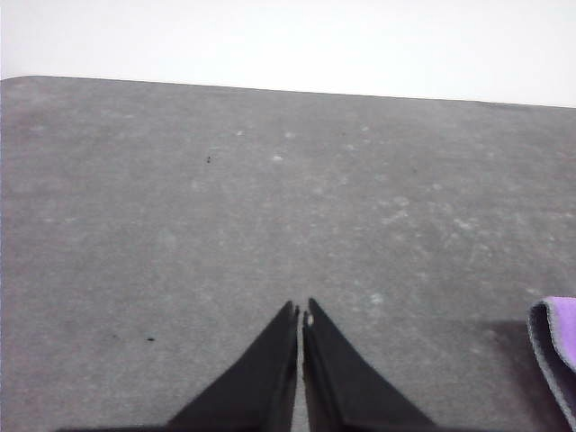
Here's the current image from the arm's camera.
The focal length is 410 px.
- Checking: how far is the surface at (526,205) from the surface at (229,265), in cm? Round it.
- The distance is about 32 centimeters.
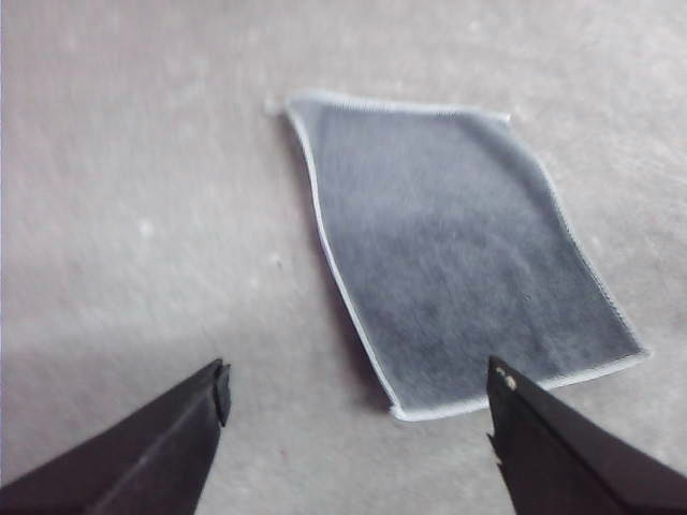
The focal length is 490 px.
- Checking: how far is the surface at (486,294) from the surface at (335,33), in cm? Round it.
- The distance is about 27 centimeters.
